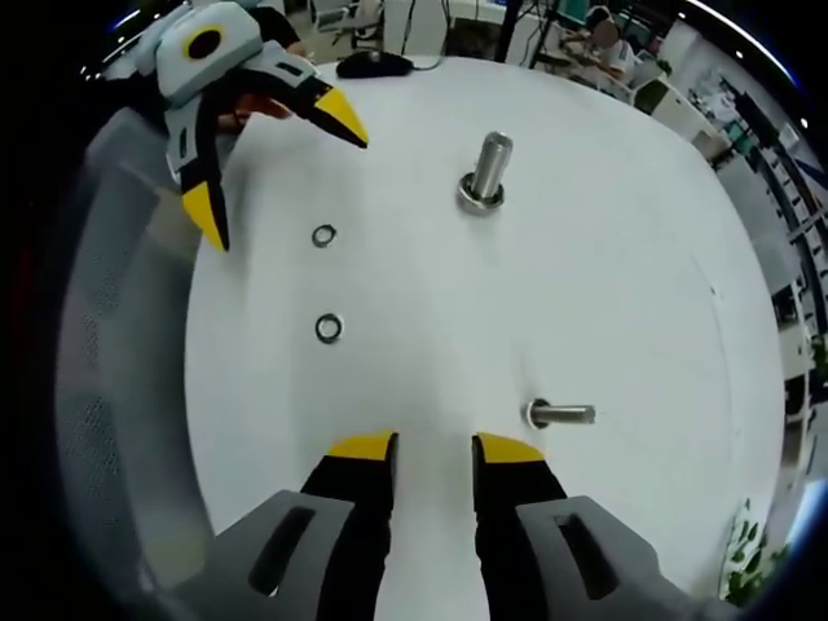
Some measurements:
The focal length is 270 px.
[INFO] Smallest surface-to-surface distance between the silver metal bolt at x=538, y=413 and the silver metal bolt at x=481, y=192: 0.133 m
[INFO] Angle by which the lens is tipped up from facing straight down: 18°
